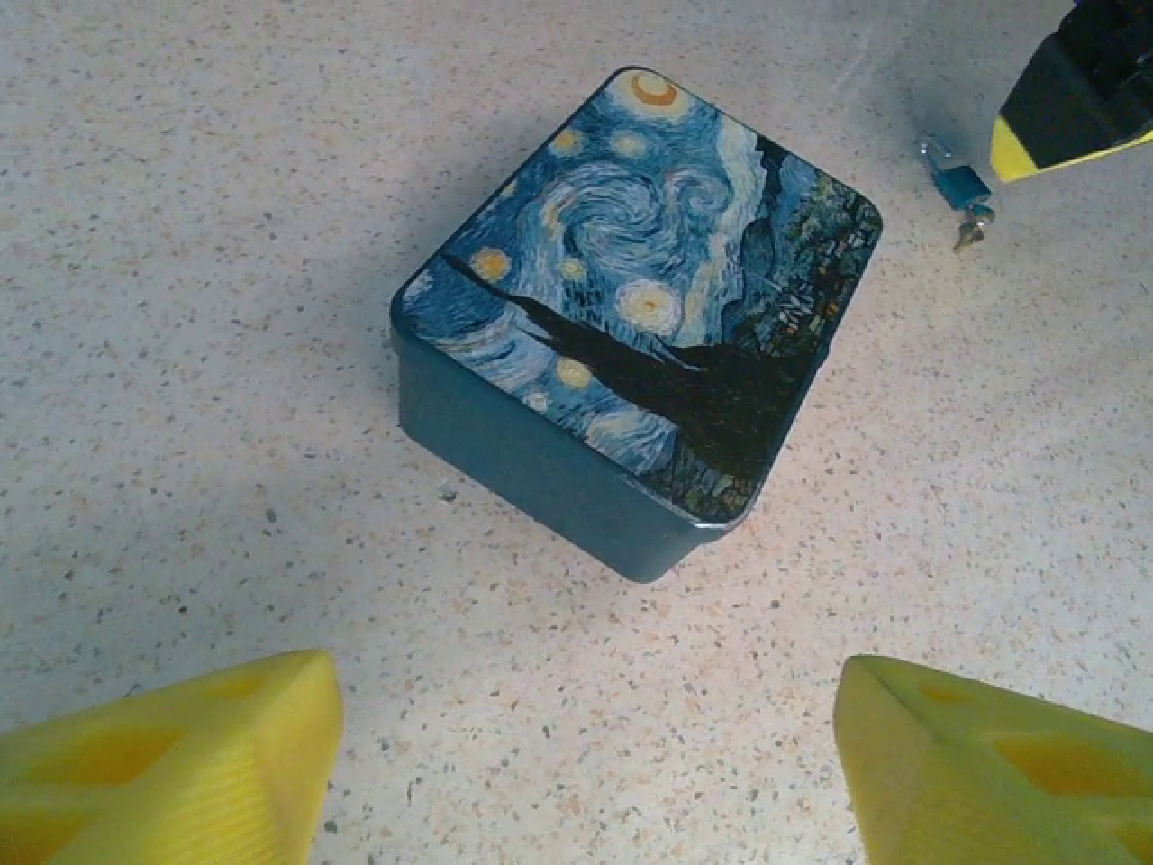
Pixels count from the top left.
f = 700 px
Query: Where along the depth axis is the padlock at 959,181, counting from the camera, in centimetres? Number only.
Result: 42.0
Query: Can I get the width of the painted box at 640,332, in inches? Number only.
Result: 5.1
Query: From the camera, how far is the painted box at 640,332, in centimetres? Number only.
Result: 23.2
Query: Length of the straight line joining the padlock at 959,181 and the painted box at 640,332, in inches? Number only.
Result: 12.0
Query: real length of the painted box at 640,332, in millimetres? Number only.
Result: 183
